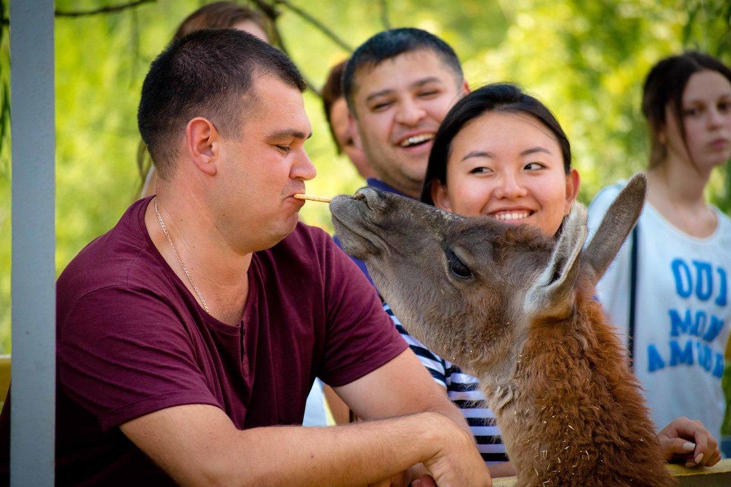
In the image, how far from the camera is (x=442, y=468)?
9.00 ft

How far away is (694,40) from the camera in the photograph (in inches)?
338

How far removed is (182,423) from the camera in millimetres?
2407

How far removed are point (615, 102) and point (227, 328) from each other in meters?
10.6

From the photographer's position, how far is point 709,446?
125 inches

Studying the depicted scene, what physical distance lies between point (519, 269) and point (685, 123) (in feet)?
10.6

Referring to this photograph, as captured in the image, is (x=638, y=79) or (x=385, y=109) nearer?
(x=385, y=109)

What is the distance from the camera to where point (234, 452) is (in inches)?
96.2

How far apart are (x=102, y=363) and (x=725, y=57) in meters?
7.22

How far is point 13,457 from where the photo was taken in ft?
6.89

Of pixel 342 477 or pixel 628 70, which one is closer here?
pixel 342 477

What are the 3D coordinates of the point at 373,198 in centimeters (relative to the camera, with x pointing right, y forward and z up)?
(3, 343, 19)

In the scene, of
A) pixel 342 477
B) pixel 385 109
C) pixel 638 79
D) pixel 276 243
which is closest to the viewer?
pixel 342 477

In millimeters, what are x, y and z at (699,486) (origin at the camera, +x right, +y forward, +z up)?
(1296, 3157, -943)

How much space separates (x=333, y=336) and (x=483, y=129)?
1.27 m

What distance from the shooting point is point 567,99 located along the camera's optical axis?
12.2m

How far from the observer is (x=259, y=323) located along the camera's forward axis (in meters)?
3.11

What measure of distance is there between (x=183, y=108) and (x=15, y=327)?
1.21m

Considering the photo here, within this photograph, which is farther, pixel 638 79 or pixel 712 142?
pixel 638 79

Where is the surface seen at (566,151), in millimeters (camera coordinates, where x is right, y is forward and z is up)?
(995, 4034, 455)

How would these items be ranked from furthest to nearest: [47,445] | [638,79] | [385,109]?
[638,79] → [385,109] → [47,445]

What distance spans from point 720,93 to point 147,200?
14.0ft

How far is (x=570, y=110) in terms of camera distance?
40.2ft
